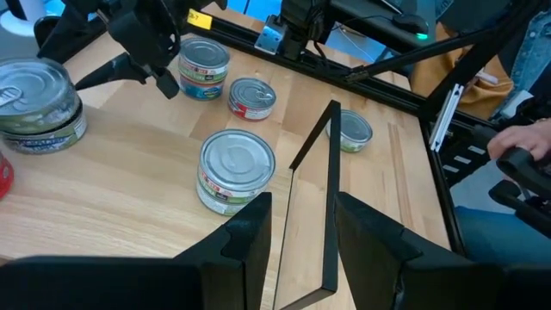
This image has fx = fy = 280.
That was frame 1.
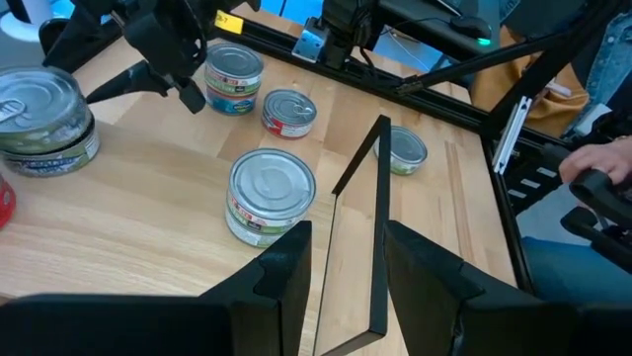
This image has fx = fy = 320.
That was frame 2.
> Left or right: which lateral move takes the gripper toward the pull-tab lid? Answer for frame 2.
Left.
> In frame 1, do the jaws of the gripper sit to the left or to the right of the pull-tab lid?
Right.
